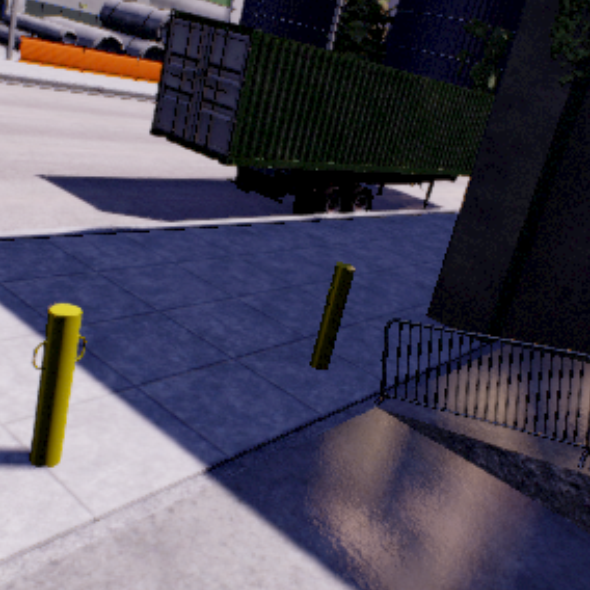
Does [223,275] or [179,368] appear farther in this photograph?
[223,275]

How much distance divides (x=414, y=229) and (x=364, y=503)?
10.7 meters

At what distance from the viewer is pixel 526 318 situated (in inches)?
367

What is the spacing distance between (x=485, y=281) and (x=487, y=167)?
5.14 ft

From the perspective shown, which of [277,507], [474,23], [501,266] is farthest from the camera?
[474,23]

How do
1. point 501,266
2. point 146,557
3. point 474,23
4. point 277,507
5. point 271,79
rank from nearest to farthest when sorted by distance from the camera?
point 146,557, point 277,507, point 501,266, point 271,79, point 474,23

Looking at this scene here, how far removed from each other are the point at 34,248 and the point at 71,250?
47 cm

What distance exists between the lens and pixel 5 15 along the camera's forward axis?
117ft

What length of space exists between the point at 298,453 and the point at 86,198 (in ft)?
27.2

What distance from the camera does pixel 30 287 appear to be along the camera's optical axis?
24.9ft

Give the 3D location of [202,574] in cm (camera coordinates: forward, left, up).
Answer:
(430, 57, -176)

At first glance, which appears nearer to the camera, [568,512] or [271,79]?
[568,512]

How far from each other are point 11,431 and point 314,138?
9812 millimetres

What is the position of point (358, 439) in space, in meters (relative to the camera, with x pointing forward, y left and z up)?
(6.22, -0.60, -1.33)

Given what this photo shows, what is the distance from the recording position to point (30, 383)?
229 inches

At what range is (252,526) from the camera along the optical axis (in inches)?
189

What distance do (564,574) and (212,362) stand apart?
3.71 m

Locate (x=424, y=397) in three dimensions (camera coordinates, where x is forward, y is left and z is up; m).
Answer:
(6.72, -1.33, -1.02)

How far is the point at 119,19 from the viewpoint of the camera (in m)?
37.8

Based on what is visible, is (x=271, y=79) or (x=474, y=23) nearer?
(x=271, y=79)

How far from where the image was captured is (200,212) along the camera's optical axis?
13310mm

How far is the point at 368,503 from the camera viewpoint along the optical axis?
5351 mm

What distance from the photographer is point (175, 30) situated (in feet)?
41.1
